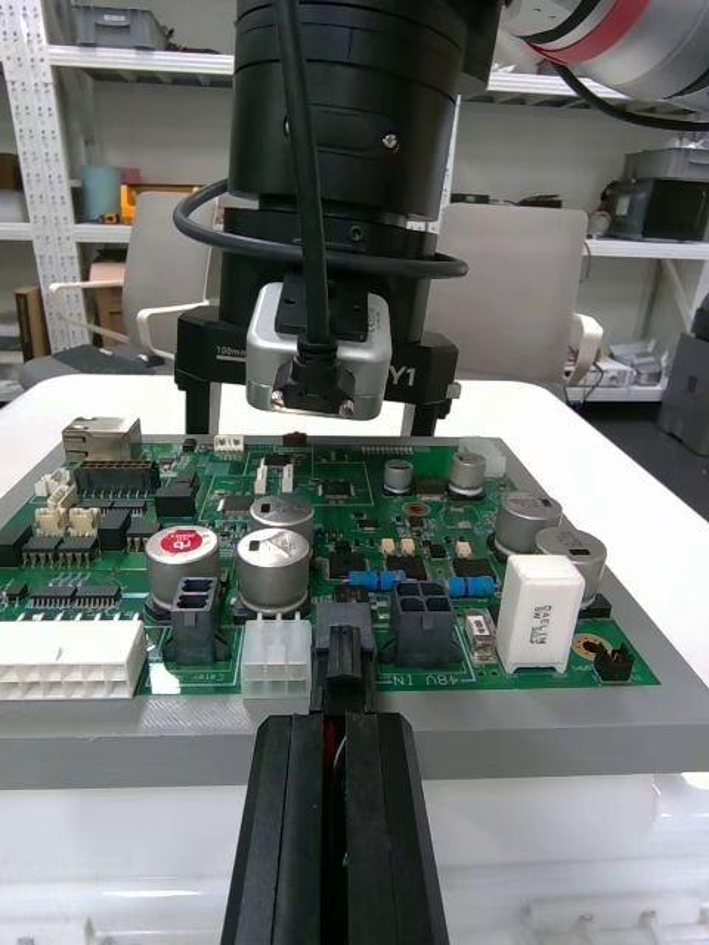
Q: In image pixel coordinates, with x growing rightward, does the black socket have a larger x value than the white connector?
A: yes
Q: Starting at the black socket in the picture, which horizontal direction leads toward the white connector, left or right?
A: left
